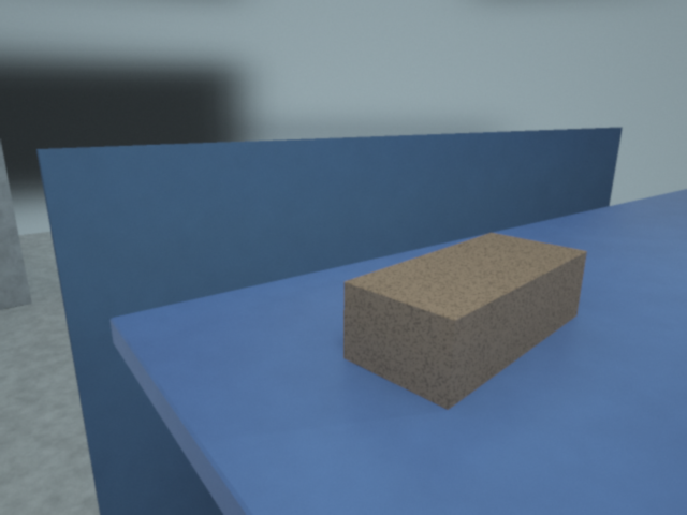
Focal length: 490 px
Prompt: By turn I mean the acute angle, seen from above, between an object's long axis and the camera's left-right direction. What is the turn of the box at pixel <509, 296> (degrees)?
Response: approx. 45°

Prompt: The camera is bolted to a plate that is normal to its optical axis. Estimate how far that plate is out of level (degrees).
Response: approx. 73°

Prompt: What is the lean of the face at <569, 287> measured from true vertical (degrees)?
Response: approx. 0°

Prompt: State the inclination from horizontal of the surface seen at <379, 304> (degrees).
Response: approx. 90°

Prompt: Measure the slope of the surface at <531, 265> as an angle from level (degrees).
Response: approx. 0°

